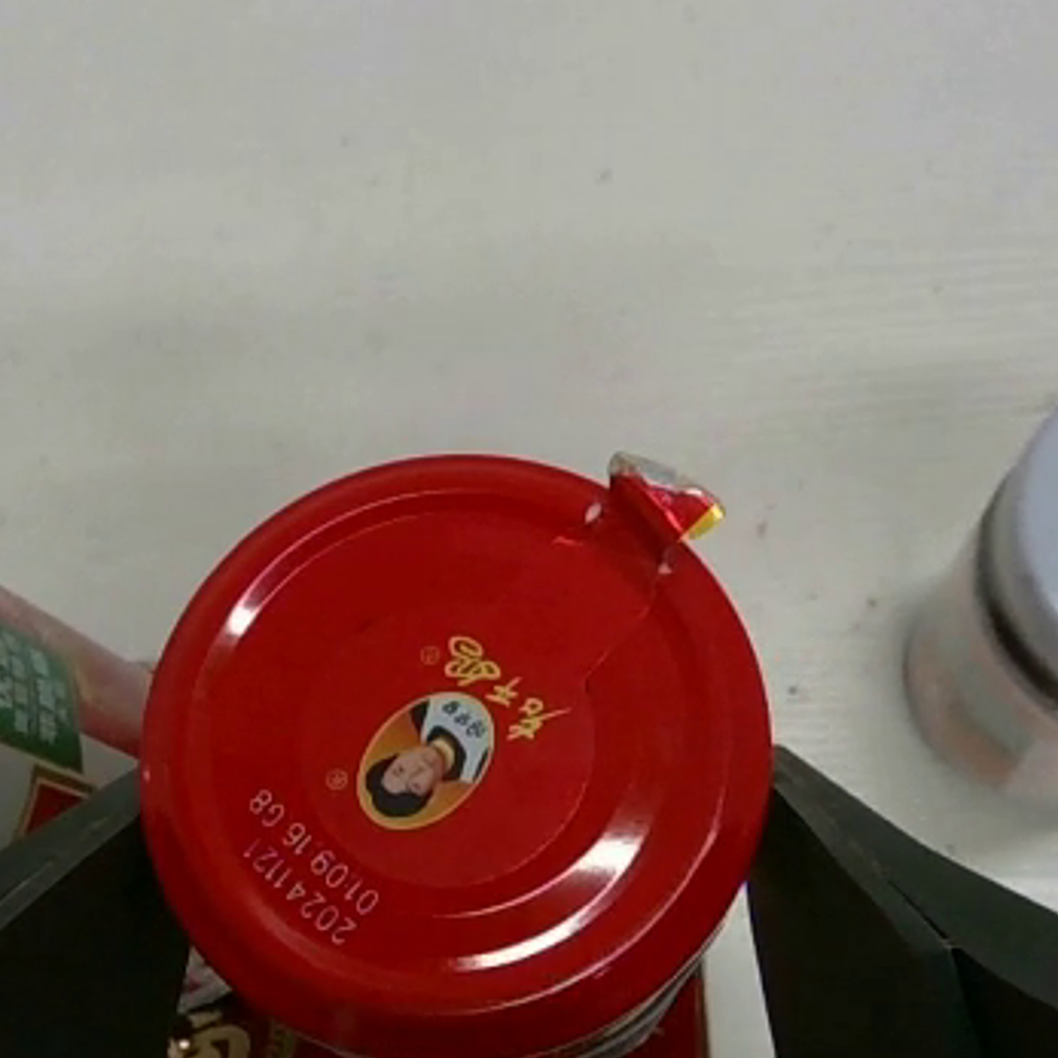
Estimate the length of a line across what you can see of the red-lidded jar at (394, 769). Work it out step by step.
Actual size ≈ 6.1 cm
Edges: (144, 769), (769, 769)
Apparent size = 769 − 144 = 625 px
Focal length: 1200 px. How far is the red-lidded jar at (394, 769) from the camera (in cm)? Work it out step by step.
Depth = focal length × actual size ÷ apparent size = 1200 × 6.1 ÷ 625 = 11.7 cm
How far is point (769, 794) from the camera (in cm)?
11.8
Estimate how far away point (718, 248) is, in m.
0.318
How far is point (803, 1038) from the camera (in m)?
0.069
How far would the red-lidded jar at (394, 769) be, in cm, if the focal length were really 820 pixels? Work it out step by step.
Depth = focal length × actual size ÷ apparent size = 820 × 6.1 ÷ 625 = 8.0 cm
